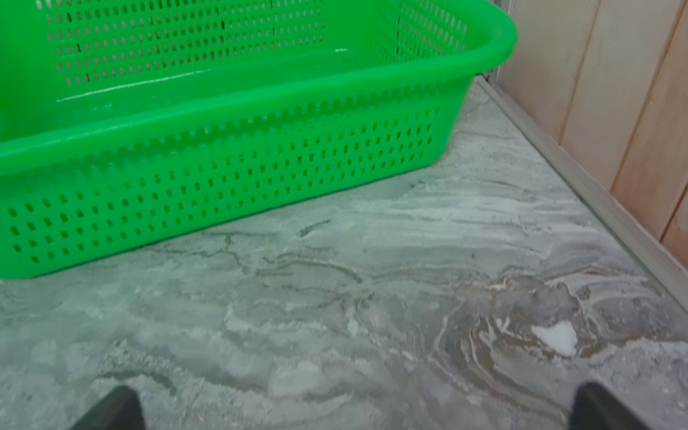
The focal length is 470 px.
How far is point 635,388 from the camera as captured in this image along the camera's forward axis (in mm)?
224

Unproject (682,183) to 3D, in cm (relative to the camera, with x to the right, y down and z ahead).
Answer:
(23.8, -2.2, 32.5)

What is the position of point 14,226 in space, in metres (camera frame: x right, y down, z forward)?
(-0.158, 0.003, 0.234)

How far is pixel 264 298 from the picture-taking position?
0.862ft

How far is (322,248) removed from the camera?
11.27 inches

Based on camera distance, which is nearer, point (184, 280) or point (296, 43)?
point (184, 280)

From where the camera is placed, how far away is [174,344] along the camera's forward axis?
0.246 metres

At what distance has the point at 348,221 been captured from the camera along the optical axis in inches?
11.90

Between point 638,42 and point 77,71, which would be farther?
point 77,71

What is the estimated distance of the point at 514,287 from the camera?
0.264 metres

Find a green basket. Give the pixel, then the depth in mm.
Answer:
[188,202], 264 mm

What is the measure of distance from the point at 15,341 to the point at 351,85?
204mm

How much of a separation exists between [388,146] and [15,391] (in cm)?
22.0

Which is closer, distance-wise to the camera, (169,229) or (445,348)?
(445,348)

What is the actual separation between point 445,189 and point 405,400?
0.468 feet

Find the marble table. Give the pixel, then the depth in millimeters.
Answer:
(296, 305), 260 millimeters

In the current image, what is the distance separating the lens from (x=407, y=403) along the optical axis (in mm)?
222

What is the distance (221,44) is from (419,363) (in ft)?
1.073

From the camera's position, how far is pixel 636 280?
0.265 meters
